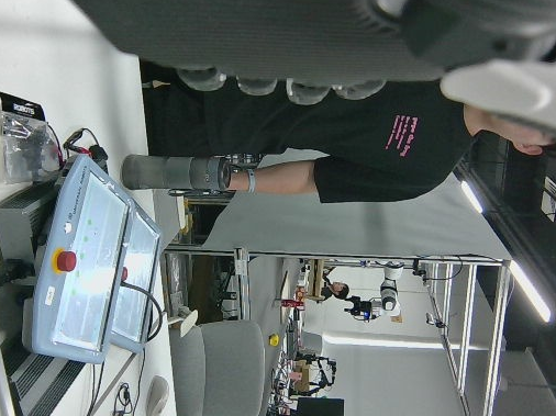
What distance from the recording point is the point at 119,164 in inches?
40.48

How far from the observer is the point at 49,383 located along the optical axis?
2.381ft

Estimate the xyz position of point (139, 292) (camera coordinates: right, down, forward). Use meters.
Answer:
(-0.280, 0.171, 1.017)

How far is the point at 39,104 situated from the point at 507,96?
799mm

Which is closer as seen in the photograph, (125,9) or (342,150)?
(125,9)

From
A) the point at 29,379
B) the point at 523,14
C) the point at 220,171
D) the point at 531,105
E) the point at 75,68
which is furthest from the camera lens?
the point at 220,171

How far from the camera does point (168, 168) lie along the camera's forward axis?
1036 mm

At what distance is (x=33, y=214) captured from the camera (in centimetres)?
70.3

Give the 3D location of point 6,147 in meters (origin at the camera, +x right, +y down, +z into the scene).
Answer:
(-0.383, -0.085, 0.701)

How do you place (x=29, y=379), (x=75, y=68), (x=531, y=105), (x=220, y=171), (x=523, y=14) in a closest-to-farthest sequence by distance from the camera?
(x=523, y=14), (x=531, y=105), (x=29, y=379), (x=75, y=68), (x=220, y=171)

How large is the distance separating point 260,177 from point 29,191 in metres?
0.565

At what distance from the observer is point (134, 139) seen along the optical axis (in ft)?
3.562

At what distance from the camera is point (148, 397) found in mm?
1239

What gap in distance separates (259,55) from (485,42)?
3.9 centimetres

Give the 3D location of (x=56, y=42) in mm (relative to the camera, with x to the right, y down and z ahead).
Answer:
(-360, -270, 812)

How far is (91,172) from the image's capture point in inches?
31.25

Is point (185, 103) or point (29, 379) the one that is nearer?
point (29, 379)

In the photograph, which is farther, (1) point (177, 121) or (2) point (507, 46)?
(1) point (177, 121)

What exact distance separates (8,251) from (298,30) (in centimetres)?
72.1

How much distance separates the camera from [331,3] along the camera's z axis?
0.256 ft

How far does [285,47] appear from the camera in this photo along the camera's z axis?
9.2cm

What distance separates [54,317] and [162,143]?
2.060 ft

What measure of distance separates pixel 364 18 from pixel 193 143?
1.185m
